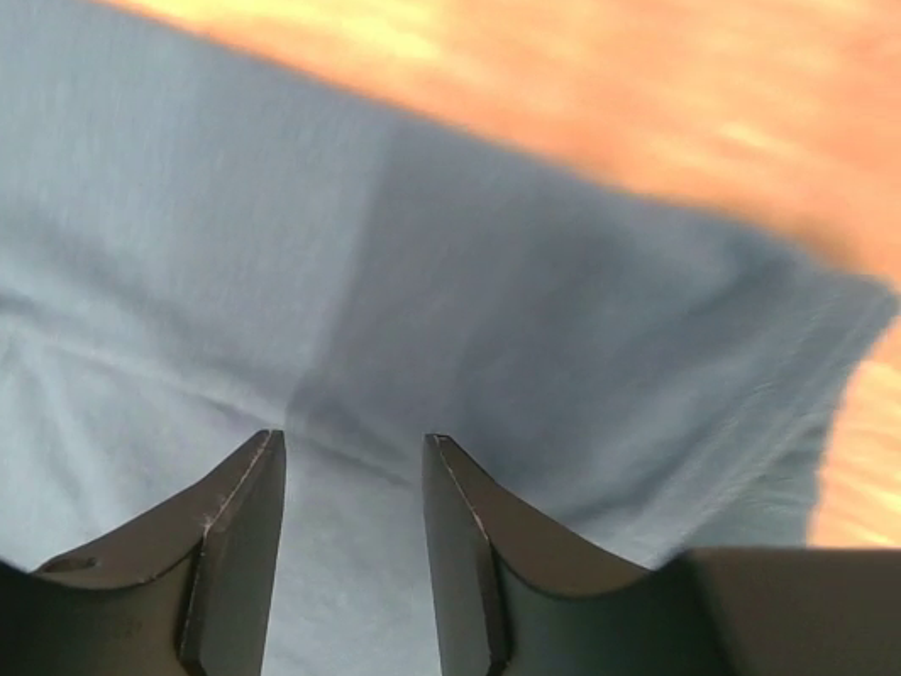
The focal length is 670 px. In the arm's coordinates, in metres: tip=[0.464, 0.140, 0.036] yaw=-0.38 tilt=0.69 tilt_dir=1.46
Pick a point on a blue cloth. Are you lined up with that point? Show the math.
Blue cloth: pixel (156, 217)
Spot straight below the gripper: (368, 422)
Gap right in the picture ≈ -0.055 m
Gap up in the picture ≈ 0.051 m
Picture right, in the arm's axes = (cos(yaw), sin(yaw)) = (cos(-0.38), sin(-0.38)) = (0.929, -0.371)
Picture up, in the arm's axes = (-sin(yaw), cos(yaw)) = (0.371, 0.929)
Move = gap right × picture right + gap up × picture up = -0.055 × (0.929, -0.371) + 0.051 × (0.371, 0.929) = (-0.032, 0.068) m
Goal = tip + move = (0.464, 0.140) + (-0.032, 0.068) = (0.432, 0.208) m
Distance to move = √((-0.032)² + 0.068²) = 0.075 m
Lined up (within 0.02 m)? 0.075 ≥ 0.02, so no
